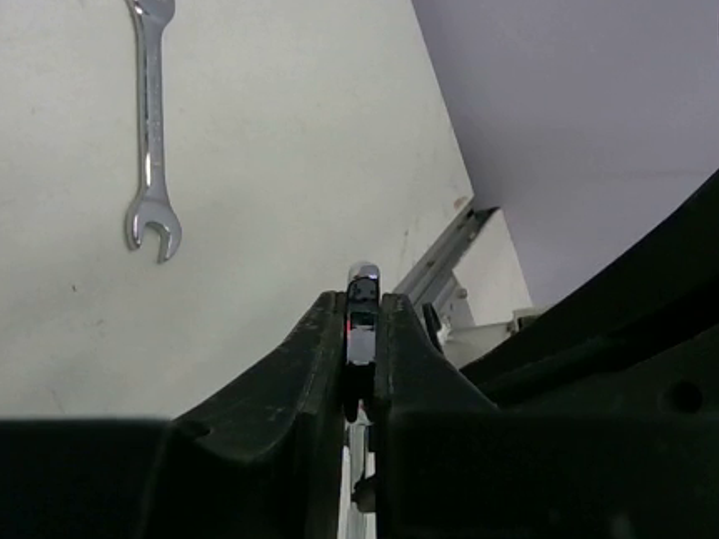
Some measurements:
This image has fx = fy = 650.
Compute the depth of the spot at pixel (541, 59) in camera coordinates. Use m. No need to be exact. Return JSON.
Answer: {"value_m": 0.72}
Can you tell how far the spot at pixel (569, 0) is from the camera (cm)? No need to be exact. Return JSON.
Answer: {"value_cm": 68}
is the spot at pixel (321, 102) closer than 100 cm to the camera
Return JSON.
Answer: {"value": true}
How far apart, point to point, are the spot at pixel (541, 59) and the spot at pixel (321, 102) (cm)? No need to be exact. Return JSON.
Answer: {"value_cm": 33}
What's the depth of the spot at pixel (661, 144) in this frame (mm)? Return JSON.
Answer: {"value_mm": 702}
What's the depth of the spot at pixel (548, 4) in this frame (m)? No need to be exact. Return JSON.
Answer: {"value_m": 0.69}
